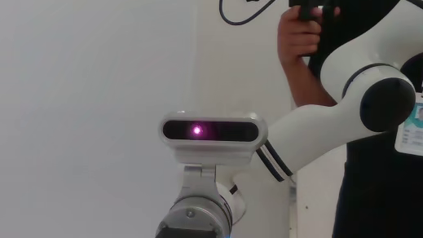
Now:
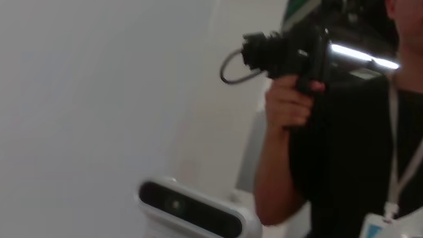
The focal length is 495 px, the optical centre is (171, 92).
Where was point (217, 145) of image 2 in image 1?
[262, 81]
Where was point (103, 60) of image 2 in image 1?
[112, 22]
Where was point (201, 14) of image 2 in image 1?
out of view
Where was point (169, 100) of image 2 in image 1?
[178, 41]
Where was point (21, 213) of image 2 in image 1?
[80, 168]
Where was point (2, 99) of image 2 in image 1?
[38, 79]
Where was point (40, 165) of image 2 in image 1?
[84, 125]
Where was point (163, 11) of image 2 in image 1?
out of view
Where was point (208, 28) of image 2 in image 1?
out of view
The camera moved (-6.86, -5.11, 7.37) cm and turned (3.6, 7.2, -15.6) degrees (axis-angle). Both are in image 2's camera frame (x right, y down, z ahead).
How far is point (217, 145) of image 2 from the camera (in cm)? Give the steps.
Match in image 1: (262, 81)
Lens distortion: small
Corrected for the turn = (262, 81) rotated by (-3.6, -7.2, 15.6) degrees = (195, 128)
Parallax in x = 195 - 217 = -22 px
Pixels from centre = 195 - 171 = 24 px
Depth = (focal length * move right - pixels from centre * move ahead) / parallax = (495 * (-6.86) - 24 * 7.37) / (-22) = (-3395.7 - 176.88) / (-22) = -3572.58 / (-22) = 162.4 cm
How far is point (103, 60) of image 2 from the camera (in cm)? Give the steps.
Match in image 1: (112, 22)
Lens distortion: small
Corrected for the turn = (112, 22) rotated by (-3.6, -7.2, 15.6) degrees = (66, 30)
Parallax in x = 66 - 103 = -37 px
Pixels from centre = 66 - 171 = -105 px
Depth = (focal length * move right - pixels from centre * move ahead) / parallax = (495 * (-6.86) - (-105) * 7.37) / (-37) = (-3395.7 - (-773.85)) / (-37) = -2621.85 / (-37) = 70.9 cm
